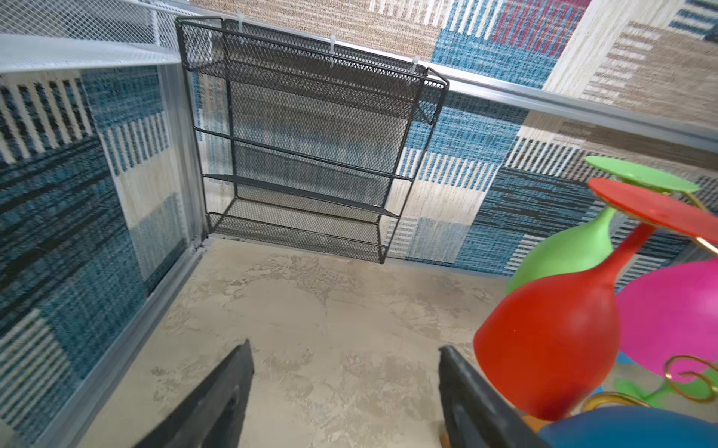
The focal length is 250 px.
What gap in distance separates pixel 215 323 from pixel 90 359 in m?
0.168

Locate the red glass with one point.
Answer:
(552, 340)

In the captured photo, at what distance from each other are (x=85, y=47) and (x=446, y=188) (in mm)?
580

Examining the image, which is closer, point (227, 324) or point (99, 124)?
point (99, 124)

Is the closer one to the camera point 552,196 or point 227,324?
point 227,324

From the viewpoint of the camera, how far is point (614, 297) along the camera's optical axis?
7.04 inches

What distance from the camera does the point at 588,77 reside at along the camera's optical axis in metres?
0.444

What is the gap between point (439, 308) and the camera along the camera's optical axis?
51.7 cm

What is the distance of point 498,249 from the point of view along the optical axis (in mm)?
644

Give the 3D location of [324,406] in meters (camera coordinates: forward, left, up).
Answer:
(0.340, 0.028, -0.241)

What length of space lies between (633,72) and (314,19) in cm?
55.8

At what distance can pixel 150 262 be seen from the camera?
0.466 m

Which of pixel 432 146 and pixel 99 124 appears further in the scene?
pixel 432 146

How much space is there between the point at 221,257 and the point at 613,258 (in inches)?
22.16

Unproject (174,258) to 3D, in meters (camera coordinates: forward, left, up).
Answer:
(0.544, 0.367, -0.084)

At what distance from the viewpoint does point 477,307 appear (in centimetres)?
53.9

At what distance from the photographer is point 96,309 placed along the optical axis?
0.362 metres

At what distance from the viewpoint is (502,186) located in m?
0.559
